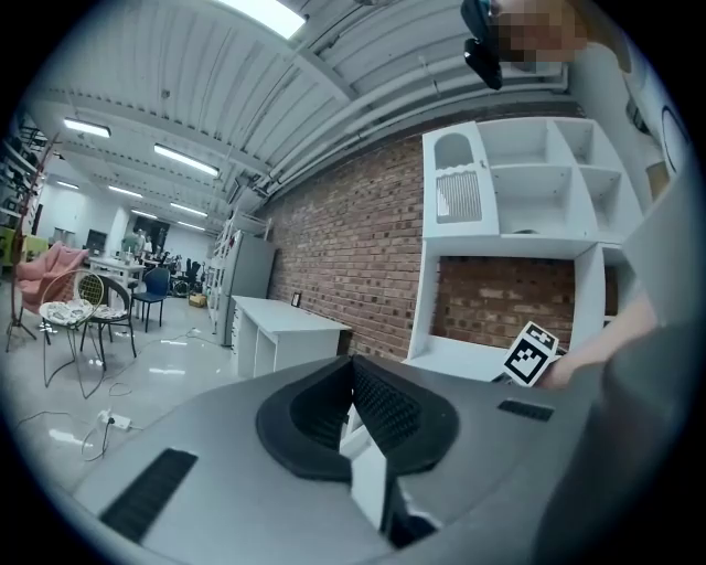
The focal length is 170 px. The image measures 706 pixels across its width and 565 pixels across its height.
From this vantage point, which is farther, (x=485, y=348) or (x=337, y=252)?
(x=337, y=252)

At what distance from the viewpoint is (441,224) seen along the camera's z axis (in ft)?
2.06

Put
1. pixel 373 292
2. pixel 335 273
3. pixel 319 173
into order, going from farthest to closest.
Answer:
pixel 319 173 → pixel 335 273 → pixel 373 292

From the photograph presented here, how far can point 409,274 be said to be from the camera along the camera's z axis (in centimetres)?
102.7

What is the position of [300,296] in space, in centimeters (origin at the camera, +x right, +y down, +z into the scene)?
(-55.6, 20.7, 176.4)

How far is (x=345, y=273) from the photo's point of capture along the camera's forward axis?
4.558 feet

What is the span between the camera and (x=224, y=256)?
233.8cm

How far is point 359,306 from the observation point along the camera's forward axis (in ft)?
4.06

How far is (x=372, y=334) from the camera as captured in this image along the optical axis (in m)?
1.11

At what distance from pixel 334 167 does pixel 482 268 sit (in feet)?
6.39

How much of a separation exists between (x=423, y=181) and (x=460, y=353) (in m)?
1.13

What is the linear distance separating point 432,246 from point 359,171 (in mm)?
1265

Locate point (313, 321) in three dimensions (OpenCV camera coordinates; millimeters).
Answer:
(-280, 329, 1194)

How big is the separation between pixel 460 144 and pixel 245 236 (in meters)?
2.36

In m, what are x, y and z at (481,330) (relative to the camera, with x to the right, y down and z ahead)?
(0.656, 0.269, 0.697)

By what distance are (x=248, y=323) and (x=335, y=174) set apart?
1.87 metres

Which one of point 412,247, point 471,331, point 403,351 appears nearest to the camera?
point 471,331

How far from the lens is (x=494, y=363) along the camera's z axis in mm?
561

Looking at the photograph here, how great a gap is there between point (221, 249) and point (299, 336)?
3056 mm

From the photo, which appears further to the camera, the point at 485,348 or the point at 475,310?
the point at 475,310

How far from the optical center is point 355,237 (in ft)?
4.56

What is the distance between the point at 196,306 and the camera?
3.05m

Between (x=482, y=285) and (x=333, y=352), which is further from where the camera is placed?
(x=333, y=352)
